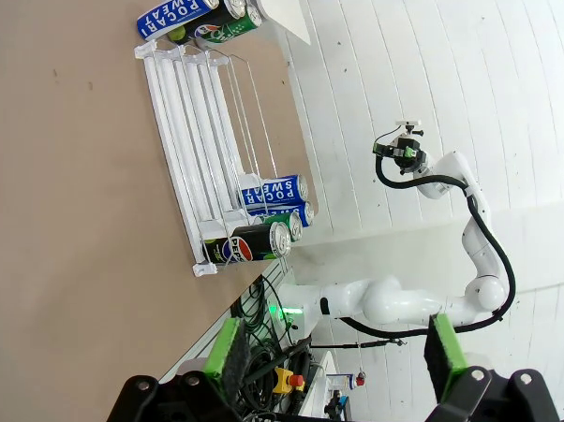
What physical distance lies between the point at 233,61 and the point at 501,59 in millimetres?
1671

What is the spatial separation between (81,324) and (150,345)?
11.5 cm

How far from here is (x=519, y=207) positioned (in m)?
1.692

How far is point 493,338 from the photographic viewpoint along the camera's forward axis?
6.311 feet

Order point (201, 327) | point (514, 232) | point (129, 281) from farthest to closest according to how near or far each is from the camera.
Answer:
point (514, 232) > point (201, 327) > point (129, 281)

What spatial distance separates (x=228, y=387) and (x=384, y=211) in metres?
2.022

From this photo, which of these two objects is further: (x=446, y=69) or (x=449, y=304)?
(x=446, y=69)

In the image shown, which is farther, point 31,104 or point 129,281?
point 129,281

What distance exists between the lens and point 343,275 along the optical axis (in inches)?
87.84

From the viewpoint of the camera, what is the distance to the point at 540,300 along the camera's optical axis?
1751 millimetres

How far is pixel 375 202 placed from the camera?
2.032 meters

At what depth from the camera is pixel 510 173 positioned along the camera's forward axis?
166.9 cm

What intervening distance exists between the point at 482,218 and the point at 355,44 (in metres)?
1.438

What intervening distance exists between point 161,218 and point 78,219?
14.6 centimetres

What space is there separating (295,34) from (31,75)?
1.239 metres

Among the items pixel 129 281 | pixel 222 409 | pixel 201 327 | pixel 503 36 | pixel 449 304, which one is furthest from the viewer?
pixel 503 36

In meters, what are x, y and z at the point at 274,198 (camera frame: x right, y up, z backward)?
(-0.015, 0.023, -0.648)

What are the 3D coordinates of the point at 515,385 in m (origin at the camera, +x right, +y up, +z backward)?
(0.071, -0.053, -0.076)

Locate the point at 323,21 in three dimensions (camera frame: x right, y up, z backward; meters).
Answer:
(0.250, 1.151, -1.835)

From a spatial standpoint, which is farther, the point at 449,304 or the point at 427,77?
the point at 427,77

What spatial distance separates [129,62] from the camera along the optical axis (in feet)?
1.444

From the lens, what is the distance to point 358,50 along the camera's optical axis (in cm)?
181.4

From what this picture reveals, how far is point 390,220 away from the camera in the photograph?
2.024m
